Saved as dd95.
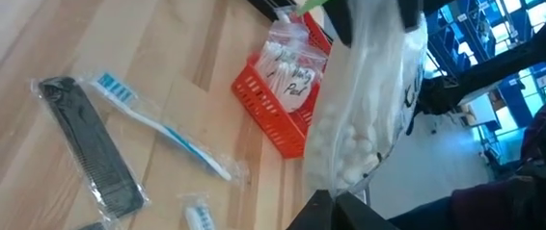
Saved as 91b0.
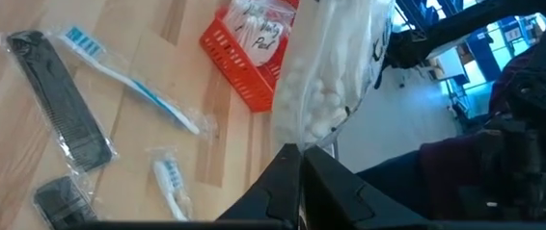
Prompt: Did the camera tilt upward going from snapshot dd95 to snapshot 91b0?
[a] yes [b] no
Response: [b]

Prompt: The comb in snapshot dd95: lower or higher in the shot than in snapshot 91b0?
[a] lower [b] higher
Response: [a]

